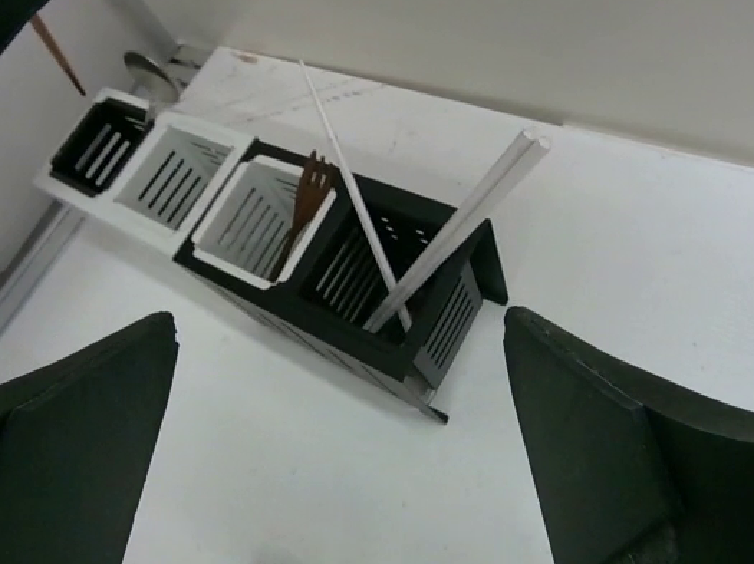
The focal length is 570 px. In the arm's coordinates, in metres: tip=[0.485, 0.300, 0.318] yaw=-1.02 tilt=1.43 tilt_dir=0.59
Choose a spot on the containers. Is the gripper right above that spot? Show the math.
Containers: pixel (313, 317)
Where the gripper would land: (479, 488)
Error right in the picture ≈ -0.071 m
Error up in the picture ≈ 0.079 m
Picture right, in the arm's axes = (cos(yaw), sin(yaw)) = (cos(-1.02), sin(-1.02)) = (0.523, -0.852)
Picture up, in the arm's axes = (-sin(yaw), cos(yaw)) = (0.852, 0.523)
Move = error right * picture right + error up * picture up = -0.071 * (0.523, -0.852) + 0.079 * (0.852, 0.523) = (0.030, 0.102) m
Goal = tip + move = (0.485, 0.300) + (0.030, 0.102) = (0.515, 0.402) m
Length of the move = sqrt(0.030^2 + 0.102^2) = 0.106 m
Lined up (within 0.02 m)? 0.106 >= 0.02, so no
